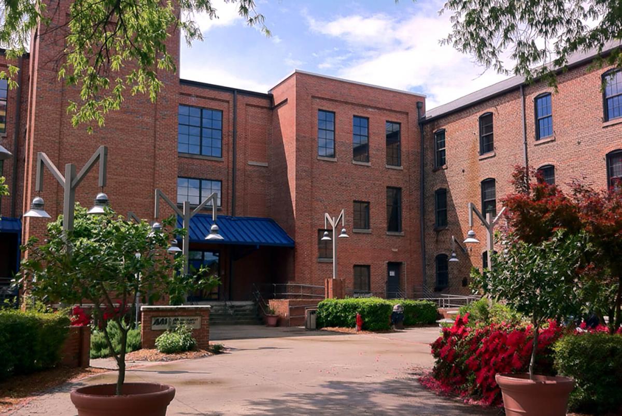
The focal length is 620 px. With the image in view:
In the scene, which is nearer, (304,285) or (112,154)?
(112,154)

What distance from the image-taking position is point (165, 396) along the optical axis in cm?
575

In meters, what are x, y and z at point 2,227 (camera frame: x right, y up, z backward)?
(-12.59, -0.80, -25.17)

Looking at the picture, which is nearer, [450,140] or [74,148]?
[74,148]

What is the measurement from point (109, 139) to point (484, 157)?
693 inches

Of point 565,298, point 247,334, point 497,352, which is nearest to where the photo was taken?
point 565,298

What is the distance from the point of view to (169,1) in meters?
12.4

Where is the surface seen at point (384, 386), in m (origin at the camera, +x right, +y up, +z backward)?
(1.22, -2.98, -10.27)

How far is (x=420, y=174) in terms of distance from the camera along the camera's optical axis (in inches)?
1382

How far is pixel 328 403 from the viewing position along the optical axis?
28.5ft

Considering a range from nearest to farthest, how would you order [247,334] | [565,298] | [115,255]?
[115,255] → [565,298] → [247,334]

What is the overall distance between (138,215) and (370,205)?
13.1 meters

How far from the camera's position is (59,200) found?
24234 millimetres

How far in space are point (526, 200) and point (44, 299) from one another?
33.9 feet

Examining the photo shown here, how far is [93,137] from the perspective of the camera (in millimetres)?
24906

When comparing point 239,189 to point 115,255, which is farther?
point 239,189

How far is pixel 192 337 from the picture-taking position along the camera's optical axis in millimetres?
15164

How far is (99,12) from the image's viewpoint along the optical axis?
11891mm

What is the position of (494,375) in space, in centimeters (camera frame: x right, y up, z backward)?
(265, -243, -894)

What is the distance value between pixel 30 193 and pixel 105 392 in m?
20.0

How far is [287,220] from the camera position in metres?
31.7

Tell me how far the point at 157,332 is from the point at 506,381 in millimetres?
10061

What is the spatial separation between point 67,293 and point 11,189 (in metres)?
24.2
